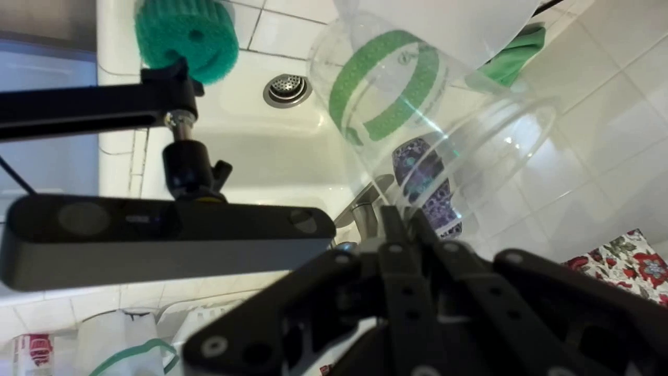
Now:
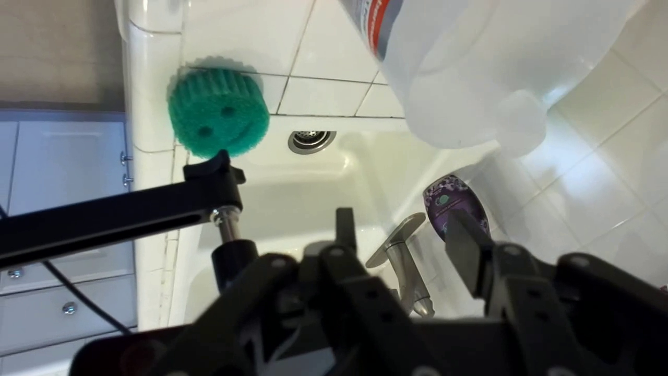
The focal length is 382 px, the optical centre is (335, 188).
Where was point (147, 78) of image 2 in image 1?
out of view
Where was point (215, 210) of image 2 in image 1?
[169, 113]
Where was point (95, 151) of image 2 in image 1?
hidden
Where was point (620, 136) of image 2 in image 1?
[577, 109]
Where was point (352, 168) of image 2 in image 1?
[326, 128]
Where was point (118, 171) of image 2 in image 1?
hidden
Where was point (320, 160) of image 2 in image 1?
[295, 116]
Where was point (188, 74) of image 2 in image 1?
out of view
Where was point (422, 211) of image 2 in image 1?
[391, 172]
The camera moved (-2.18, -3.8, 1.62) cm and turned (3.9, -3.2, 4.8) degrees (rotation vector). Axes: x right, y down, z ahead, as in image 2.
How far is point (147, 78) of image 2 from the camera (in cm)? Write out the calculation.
In image 1: out of view, so can't triangulate
Estimated depth ≈ 36.6 cm
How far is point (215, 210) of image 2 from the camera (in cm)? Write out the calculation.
In image 1: (169, 113)
Lens distortion: small
Corrected for the turn = (169, 113) rotated by (-3.9, 3.2, -4.8) degrees = (191, 154)
Disparity in y = 154 − 210 = -56 px
Pixels from centre = 154 − 188 = -34 px
Depth = (focal length × move down − pixels from centre × move ahead) ÷ disparity = (382 × (-3.8) − (-34) × 1.62) ÷ (-56) = (-1451.6 − (-55.08)) ÷ (-56) = -1396.52 ÷ (-56) = 24.9 cm
